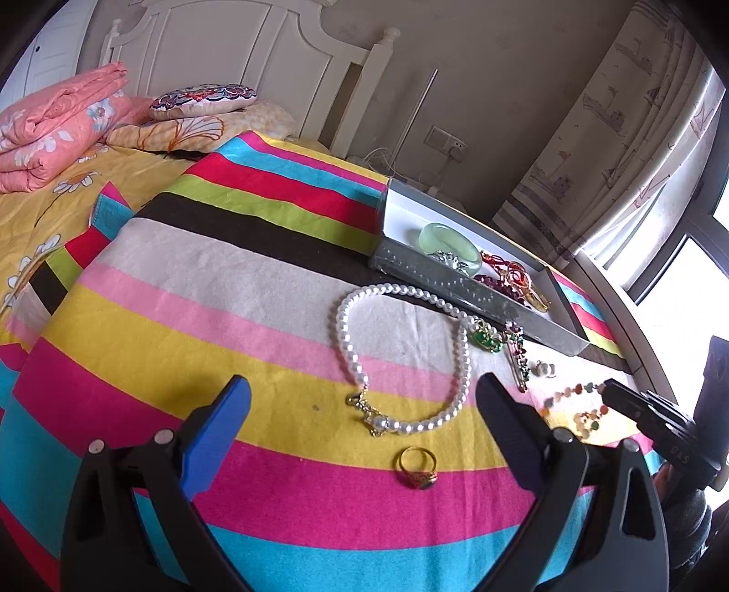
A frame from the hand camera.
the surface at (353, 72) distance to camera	78 cm.
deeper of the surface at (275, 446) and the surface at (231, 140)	The surface at (231, 140).
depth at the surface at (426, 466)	13 cm.
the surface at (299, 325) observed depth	17 cm.
